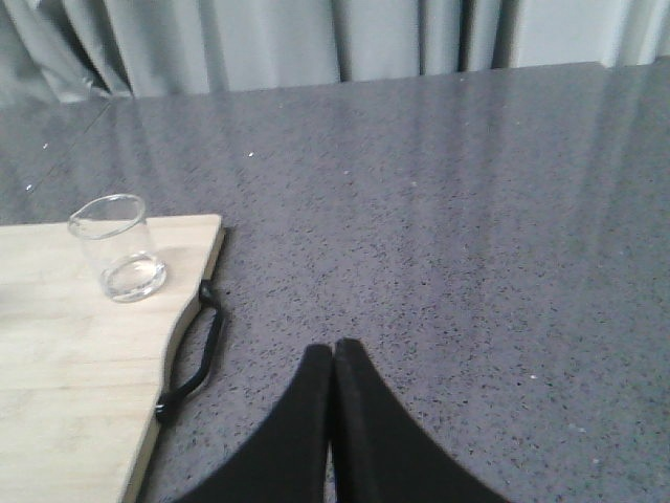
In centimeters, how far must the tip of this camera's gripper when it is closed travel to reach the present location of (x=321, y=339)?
23.1

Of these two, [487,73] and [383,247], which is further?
[487,73]

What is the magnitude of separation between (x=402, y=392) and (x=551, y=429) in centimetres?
8.2

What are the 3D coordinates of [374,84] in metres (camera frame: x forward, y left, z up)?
(0.703, -0.048, 0.213)

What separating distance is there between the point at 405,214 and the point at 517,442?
22.5 centimetres

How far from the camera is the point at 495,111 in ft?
1.985

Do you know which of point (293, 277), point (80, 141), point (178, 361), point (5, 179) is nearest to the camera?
point (178, 361)

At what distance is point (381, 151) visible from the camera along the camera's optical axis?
0.554 meters

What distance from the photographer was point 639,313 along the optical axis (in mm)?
341

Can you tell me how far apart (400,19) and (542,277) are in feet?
1.419

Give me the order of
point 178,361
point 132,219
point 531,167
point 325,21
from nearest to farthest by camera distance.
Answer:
point 178,361 → point 132,219 → point 531,167 → point 325,21

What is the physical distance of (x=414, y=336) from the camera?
0.340m

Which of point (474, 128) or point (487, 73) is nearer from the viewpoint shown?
point (474, 128)

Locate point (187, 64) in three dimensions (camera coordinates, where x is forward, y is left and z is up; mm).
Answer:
(723, 212, 247)

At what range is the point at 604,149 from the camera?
516mm

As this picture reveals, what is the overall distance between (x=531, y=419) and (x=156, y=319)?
0.797 ft

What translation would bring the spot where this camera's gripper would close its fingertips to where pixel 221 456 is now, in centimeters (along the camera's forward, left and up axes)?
(16.3, 6.5, -8.5)

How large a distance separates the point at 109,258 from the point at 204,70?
1.494 feet

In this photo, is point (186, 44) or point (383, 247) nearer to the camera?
point (383, 247)

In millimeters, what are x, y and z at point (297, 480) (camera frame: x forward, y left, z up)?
(65, 5, -30)

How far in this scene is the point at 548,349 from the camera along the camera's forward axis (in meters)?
0.323

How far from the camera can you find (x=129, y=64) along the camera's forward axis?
0.699 meters

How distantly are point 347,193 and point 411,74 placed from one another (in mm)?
305

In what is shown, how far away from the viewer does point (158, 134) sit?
631 mm

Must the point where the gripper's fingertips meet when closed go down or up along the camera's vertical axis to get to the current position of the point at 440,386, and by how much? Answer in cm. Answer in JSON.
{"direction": "down", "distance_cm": 5.5}

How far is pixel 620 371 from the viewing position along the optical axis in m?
0.306

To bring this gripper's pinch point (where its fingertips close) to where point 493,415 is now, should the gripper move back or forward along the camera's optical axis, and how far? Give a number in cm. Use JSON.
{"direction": "forward", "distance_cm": 17.3}
